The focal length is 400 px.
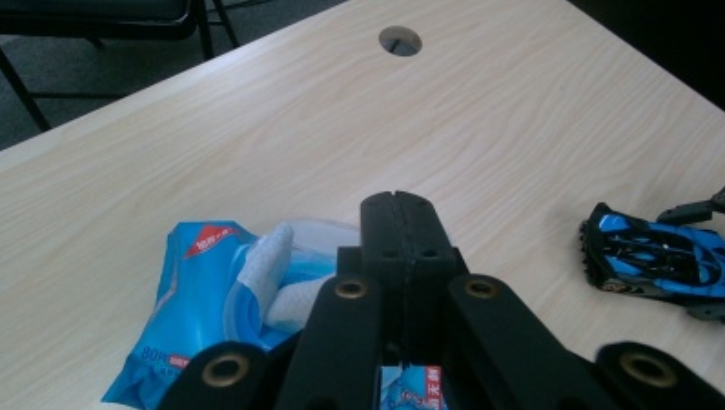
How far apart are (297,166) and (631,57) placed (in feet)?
1.42

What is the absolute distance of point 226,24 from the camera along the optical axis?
1.05 m

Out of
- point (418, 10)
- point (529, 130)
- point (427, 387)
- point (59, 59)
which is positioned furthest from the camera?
point (59, 59)

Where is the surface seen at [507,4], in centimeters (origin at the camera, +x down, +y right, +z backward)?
(-25.4, 18.3, -49.8)

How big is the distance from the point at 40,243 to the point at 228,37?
3.618 feet

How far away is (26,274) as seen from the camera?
0.912ft

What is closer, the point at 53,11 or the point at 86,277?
the point at 86,277

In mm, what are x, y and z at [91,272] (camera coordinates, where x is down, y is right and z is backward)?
(49, -198, -284)

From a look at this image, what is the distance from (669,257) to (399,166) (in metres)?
0.23

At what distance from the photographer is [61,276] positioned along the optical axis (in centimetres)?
28.1

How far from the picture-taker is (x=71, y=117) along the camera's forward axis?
100.3 cm

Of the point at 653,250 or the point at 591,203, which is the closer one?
the point at 653,250

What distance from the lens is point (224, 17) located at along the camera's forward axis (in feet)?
3.32

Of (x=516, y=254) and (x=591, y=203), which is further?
(x=591, y=203)

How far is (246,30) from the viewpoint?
128.9 cm

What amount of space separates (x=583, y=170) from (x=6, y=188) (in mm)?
507

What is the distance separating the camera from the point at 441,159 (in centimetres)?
37.3

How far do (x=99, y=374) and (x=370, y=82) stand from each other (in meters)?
0.33

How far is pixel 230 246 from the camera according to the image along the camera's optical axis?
23.9 centimetres

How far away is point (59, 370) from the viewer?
0.26m

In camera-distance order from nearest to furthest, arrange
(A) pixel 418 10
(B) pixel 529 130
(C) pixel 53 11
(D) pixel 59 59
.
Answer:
(B) pixel 529 130 → (A) pixel 418 10 → (C) pixel 53 11 → (D) pixel 59 59

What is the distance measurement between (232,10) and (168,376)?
55.16 inches

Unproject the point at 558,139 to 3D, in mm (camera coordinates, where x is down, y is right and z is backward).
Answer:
(-67, 200, -405)
